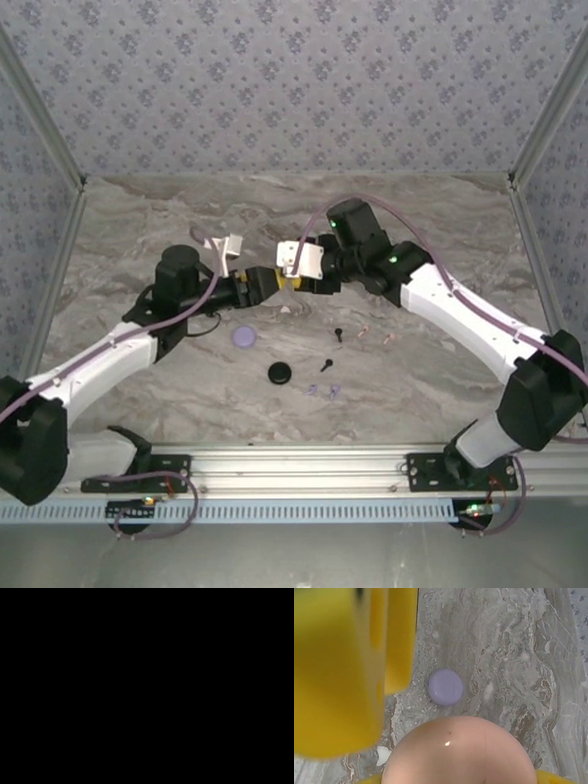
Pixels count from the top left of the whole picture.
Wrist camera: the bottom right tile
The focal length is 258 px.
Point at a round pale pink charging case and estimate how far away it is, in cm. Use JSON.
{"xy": [458, 779], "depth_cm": 7.2}
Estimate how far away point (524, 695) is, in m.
0.42
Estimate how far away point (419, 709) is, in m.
0.33
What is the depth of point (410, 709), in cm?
32.1
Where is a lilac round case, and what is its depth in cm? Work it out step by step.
Position in the image: (445, 687)
Endpoints: (445, 669), (445, 705)
Size in pixels = 705 - 669 = 36 px
Actual size ≈ 4.8 cm
Depth = focal length * actual size / size in pixels = 258 * 4.8 / 36 = 34.4 cm
